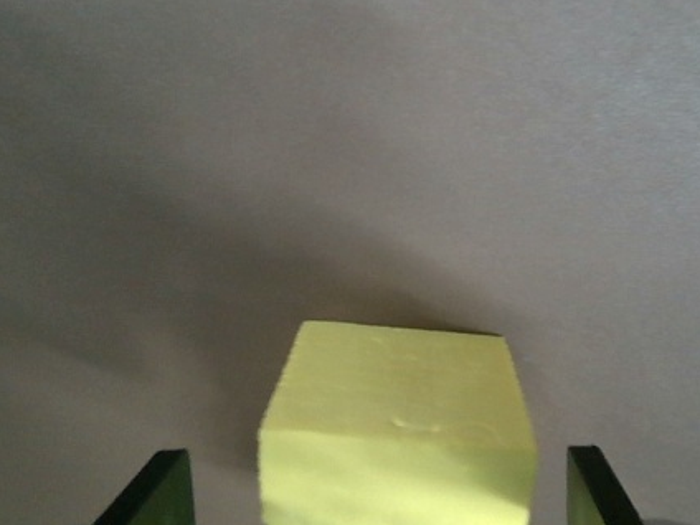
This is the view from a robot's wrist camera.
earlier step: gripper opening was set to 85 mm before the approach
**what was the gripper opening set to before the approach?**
85 mm

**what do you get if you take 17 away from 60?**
43

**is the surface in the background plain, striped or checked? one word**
plain

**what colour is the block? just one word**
yellow

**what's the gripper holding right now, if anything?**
nothing yet

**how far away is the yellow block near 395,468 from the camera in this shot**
The depth is 5.7 inches.

